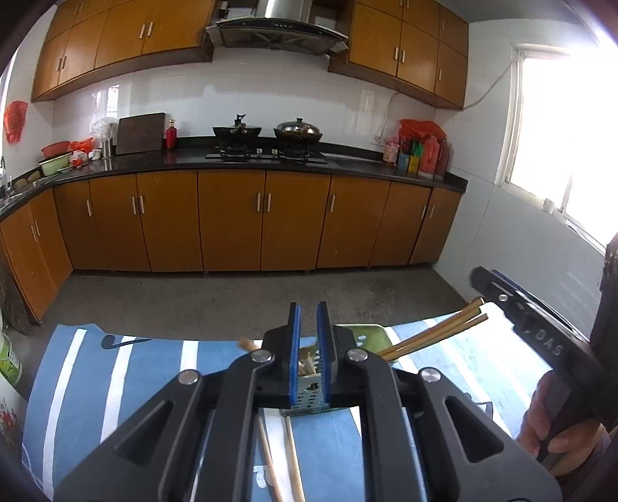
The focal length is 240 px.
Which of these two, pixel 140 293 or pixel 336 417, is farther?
pixel 140 293

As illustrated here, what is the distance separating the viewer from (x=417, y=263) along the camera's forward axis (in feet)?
5.98

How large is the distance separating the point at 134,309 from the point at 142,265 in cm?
31.3

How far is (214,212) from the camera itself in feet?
4.03

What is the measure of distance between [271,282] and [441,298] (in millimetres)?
1256

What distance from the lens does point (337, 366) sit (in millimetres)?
75

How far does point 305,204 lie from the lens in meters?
1.34

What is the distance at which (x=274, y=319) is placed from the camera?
1.25 m

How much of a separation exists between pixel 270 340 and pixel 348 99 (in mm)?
1928

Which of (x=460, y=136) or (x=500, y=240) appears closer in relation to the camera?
(x=500, y=240)

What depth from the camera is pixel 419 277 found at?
1795mm

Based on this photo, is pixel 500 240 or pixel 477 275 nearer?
pixel 477 275

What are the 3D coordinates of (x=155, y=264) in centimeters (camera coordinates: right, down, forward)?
(-97.2, 7.7, 128.4)

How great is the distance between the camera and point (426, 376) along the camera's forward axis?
6.3 cm

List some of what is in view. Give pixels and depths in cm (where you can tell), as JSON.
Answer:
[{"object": "holder", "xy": [309, 390], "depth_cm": 23.5}, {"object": "striped cloth", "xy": [101, 390]}]

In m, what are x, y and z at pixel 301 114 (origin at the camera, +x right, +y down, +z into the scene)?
(-0.054, -1.017, 1.539)

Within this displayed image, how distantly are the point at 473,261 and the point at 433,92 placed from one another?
1325 millimetres

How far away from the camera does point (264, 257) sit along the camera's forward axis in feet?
4.80
